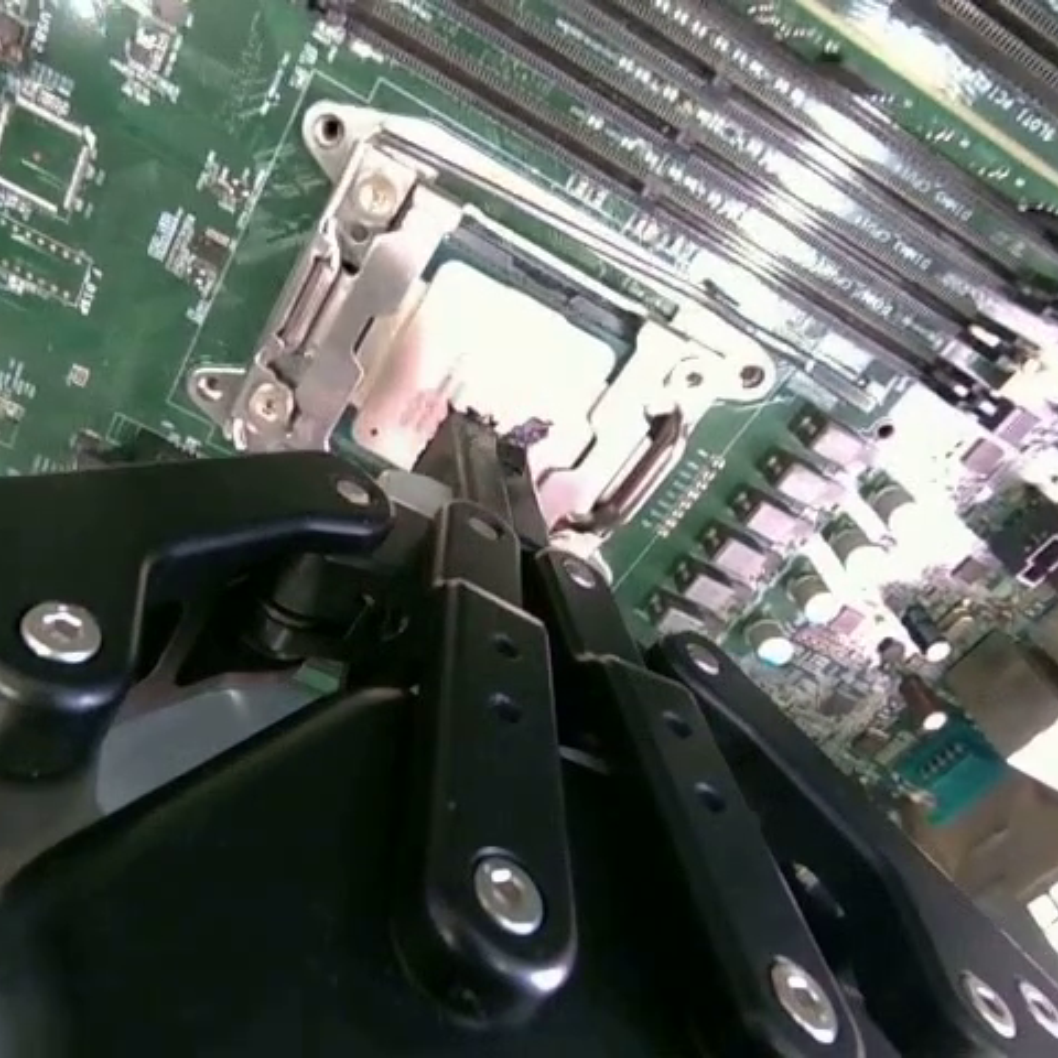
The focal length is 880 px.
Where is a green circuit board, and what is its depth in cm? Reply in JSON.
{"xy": [91, 208], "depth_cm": 16.3}
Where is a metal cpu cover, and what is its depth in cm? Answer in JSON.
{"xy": [391, 331], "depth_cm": 16.6}
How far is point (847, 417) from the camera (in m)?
0.18
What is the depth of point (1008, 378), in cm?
16.1
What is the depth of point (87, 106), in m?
0.15
